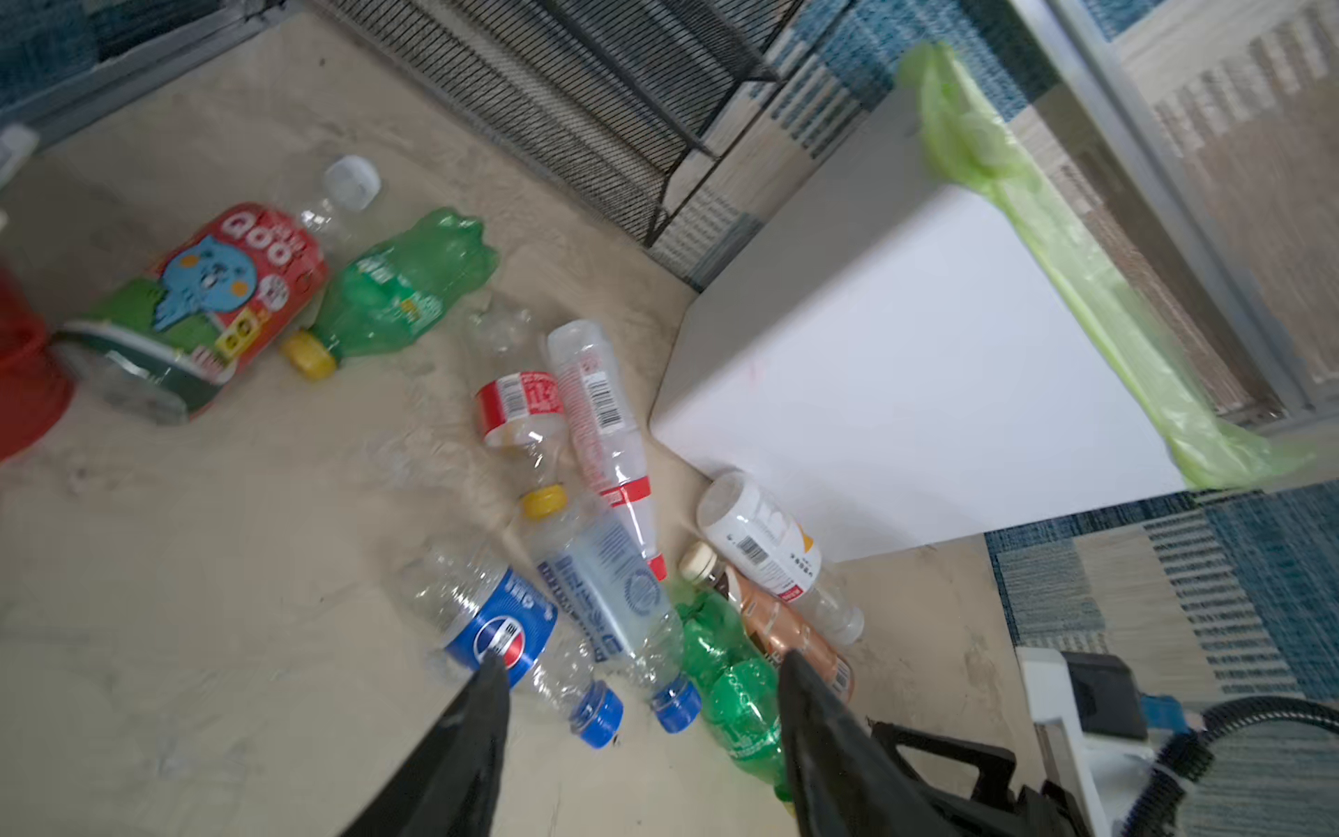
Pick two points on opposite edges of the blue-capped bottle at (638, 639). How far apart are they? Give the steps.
Physical size ≈ 17.8 cm
Edges: (544, 487), (690, 723)
Size in pixels = sqrt((690 - 544)^2 + (723 - 487)^2) = 278 px
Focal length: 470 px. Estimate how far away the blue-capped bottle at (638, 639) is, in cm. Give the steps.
Depth = focal length * physical size / size in pixels = 470 * 17.8 / 278 = 30.1 cm
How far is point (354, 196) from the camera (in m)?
0.356
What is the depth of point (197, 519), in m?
0.250
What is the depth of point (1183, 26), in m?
0.365
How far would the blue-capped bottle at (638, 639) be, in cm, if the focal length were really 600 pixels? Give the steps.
Depth = focal length * physical size / size in pixels = 600 * 17.8 / 278 = 38.4 cm
